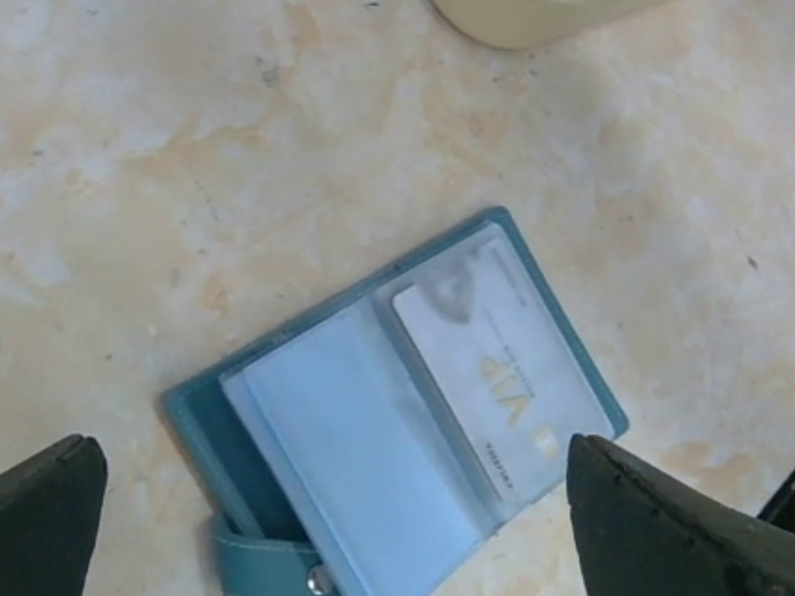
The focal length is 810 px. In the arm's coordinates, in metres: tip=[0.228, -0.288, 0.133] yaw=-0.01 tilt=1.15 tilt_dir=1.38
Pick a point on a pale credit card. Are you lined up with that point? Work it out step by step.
Pale credit card: pixel (475, 315)
Spot straight below the gripper: (194, 499)
Offset right in the picture ≈ 0.097 m
Offset up in the picture ≈ 0.068 m
Picture right, in the arm's axes = (cos(yaw), sin(yaw)) = (cos(-0.01), sin(-0.01)) = (1.000, -0.010)
Picture up, in the arm's axes = (-sin(yaw), cos(yaw)) = (0.010, 1.000)
Move = offset right * picture right + offset up * picture up = 0.097 * (1.000, -0.010) + 0.068 * (0.010, 1.000) = (0.098, 0.067) m
Target = tip + move = (0.228, -0.288) + (0.098, 0.067) = (0.326, -0.221) m
Length of the move = sqrt(0.098^2 + 0.067^2) = 0.119 m
Lined up (within 0.02 m)? 0.119 >= 0.02, so no
